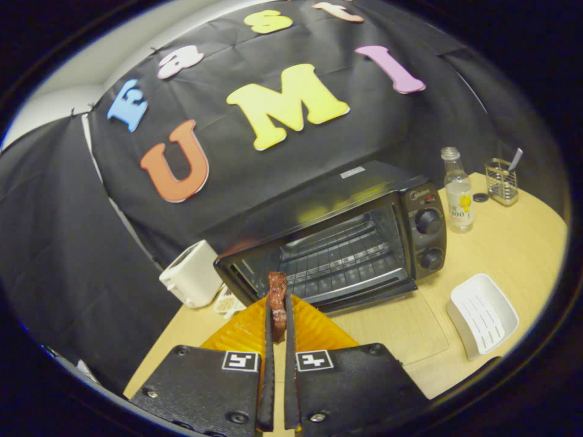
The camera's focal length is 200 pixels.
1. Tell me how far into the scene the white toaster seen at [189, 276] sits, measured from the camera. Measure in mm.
491 mm
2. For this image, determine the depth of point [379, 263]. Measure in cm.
32.8 cm
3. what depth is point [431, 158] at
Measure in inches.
21.1 in
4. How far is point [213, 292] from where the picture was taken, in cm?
54.5 cm
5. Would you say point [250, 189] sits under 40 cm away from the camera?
no
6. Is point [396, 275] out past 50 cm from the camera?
no
